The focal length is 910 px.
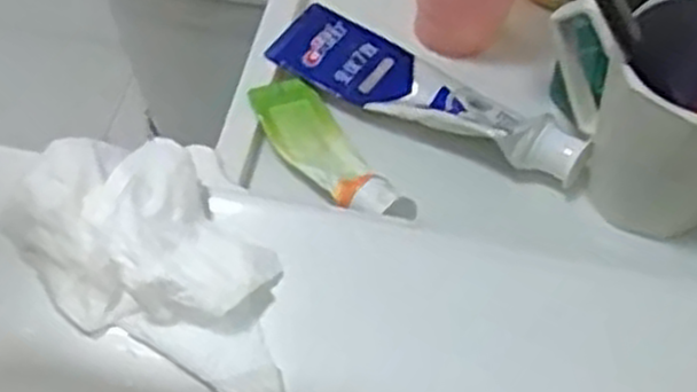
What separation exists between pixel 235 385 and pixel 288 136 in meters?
0.219

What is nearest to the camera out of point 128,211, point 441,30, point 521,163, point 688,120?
point 128,211

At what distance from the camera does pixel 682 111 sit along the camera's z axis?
42.9 centimetres

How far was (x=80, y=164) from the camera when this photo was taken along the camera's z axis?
0.356m

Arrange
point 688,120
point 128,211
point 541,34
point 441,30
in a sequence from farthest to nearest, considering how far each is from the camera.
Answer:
point 541,34
point 441,30
point 688,120
point 128,211

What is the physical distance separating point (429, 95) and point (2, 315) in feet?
0.969

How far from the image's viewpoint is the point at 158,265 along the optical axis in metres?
0.325

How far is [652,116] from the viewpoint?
447 mm

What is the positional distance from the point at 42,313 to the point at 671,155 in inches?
11.99

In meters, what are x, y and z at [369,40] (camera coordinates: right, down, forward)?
(0.012, -0.095, 0.573)

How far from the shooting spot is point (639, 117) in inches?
18.10

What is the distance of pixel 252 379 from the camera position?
33.9cm

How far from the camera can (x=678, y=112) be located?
43.1cm

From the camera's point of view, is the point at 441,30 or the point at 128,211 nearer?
the point at 128,211

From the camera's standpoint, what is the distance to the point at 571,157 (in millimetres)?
514

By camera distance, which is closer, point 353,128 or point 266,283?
point 266,283

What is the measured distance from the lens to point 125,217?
33.2 centimetres

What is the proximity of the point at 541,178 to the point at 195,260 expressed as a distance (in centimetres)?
24.5

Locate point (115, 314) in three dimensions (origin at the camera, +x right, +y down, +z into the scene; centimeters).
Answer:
(-9.1, 4.6, 34.7)

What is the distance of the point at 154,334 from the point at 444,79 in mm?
278

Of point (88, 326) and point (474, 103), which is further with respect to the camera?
point (474, 103)

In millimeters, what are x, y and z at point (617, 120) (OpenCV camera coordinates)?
(134, -37, 481)

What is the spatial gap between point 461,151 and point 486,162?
0.61 inches
